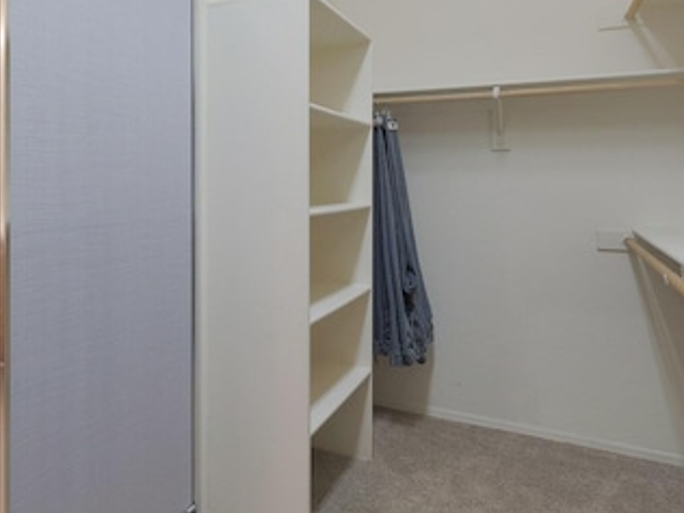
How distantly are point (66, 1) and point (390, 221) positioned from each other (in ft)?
5.58

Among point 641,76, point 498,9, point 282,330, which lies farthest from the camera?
point 498,9

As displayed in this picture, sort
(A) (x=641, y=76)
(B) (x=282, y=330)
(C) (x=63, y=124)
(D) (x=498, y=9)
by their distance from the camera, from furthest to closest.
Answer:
(D) (x=498, y=9), (A) (x=641, y=76), (B) (x=282, y=330), (C) (x=63, y=124)

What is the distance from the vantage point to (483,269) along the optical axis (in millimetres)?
2839

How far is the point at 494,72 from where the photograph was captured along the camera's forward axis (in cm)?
267

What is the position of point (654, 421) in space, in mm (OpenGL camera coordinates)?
(1325, -686, -2729)

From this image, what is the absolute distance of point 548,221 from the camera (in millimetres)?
2724

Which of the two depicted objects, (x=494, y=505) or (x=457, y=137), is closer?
(x=494, y=505)

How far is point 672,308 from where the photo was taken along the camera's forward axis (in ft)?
8.64

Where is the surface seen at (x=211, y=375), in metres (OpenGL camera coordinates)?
(-0.48, -0.41, -1.89)

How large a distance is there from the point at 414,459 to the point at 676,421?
1.14 m

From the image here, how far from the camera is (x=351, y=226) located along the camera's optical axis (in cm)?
244

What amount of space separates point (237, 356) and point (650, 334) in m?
1.89

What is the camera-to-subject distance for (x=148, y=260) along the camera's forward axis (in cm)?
155

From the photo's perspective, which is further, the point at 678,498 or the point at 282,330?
the point at 678,498

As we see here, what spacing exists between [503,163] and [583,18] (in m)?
0.74

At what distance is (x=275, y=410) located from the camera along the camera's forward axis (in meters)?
1.82

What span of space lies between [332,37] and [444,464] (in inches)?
74.4

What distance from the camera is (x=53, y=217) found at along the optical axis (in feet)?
3.91

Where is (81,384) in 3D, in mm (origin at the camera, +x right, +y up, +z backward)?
(-685, -329, -1344)

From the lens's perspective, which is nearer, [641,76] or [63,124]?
[63,124]

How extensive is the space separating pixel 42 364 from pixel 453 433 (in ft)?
6.94

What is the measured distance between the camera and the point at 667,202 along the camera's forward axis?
2.58 meters
